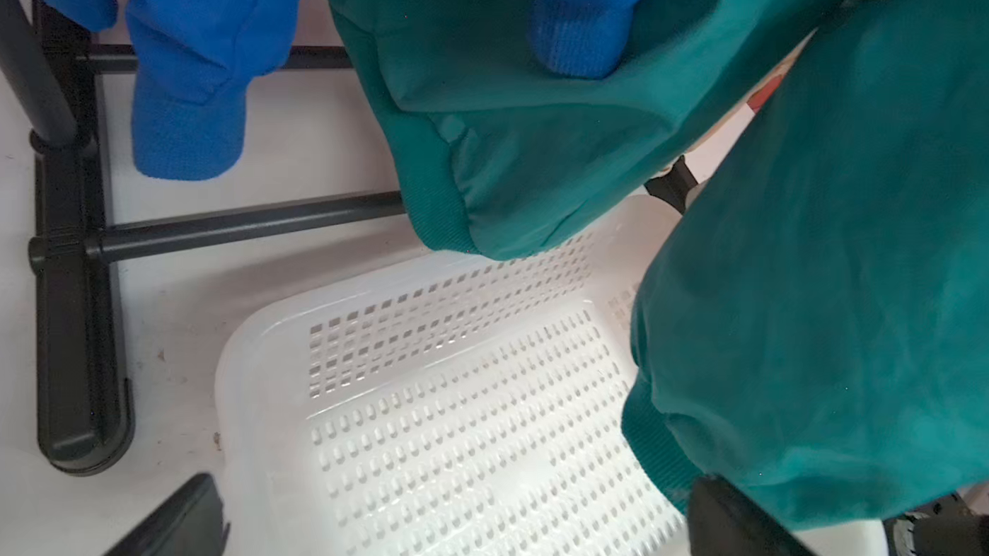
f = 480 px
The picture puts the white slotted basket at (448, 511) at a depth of 31.2 centimeters.
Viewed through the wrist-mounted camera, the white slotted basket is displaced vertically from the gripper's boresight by 20.7 centimeters down.
